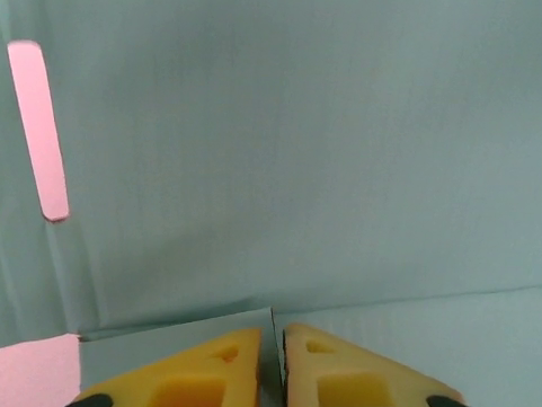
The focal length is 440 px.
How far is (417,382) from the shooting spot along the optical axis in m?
0.07

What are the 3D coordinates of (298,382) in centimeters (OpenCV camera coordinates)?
(0.4, 2.7, 6.9)

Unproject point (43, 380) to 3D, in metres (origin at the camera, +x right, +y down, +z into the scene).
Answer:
(-0.079, 0.061, 0.154)

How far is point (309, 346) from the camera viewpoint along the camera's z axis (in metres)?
0.08

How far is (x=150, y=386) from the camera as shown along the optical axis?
0.228ft

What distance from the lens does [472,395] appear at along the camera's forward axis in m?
0.13

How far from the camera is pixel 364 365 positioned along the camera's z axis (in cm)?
7.3

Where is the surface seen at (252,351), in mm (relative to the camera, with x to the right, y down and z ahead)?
(-3, 27, 81)

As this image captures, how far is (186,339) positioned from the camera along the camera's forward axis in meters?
0.13

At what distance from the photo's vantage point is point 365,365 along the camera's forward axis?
0.07 metres

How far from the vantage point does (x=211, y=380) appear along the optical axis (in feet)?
0.23

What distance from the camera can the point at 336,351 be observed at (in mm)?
79
